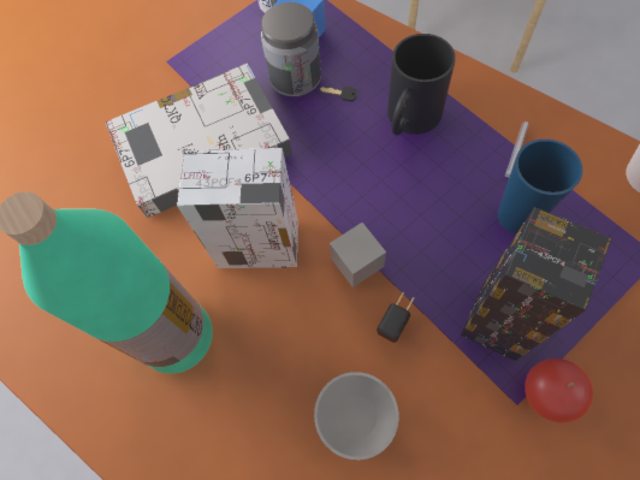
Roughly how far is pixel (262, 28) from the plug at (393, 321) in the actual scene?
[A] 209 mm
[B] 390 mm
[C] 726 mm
B
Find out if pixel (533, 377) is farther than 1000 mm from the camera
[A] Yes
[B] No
B
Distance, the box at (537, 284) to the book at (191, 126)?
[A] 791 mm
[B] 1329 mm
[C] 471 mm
C
